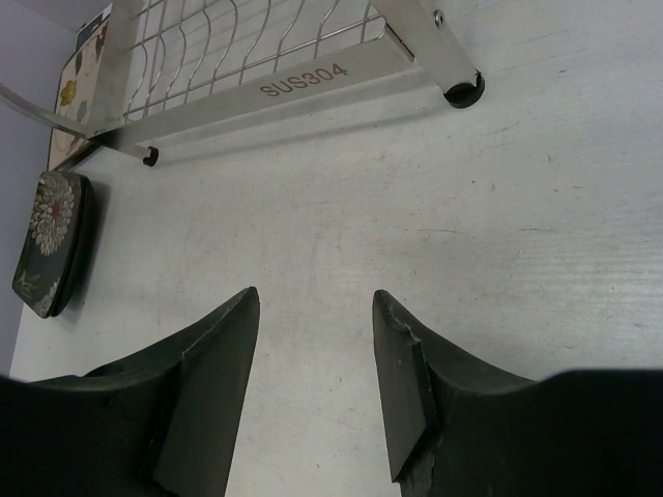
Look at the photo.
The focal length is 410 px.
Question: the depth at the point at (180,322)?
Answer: Roughly 38.9 cm.

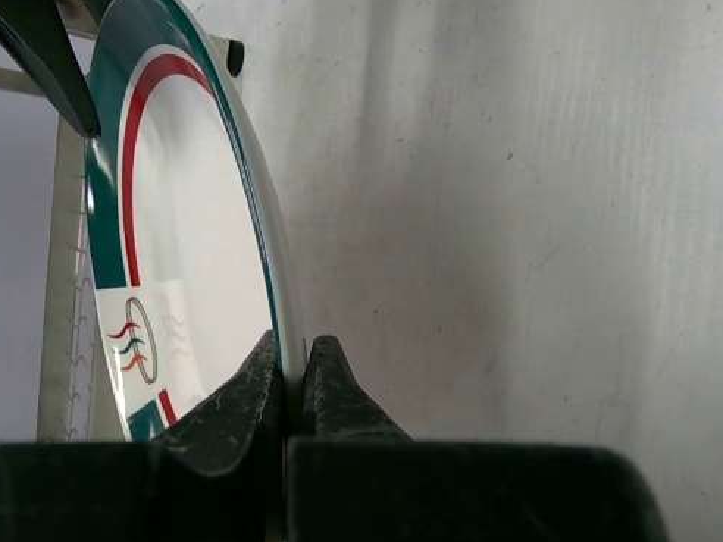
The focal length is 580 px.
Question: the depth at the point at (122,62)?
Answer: Roughly 19.8 cm.

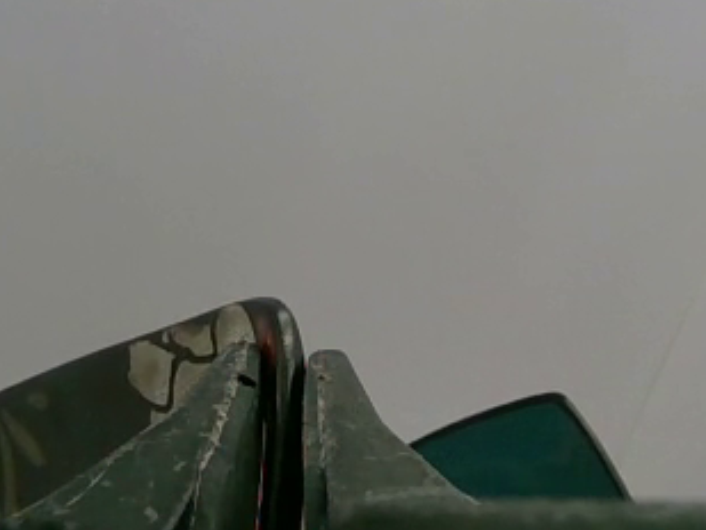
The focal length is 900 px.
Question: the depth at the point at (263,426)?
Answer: Roughly 12.9 cm.

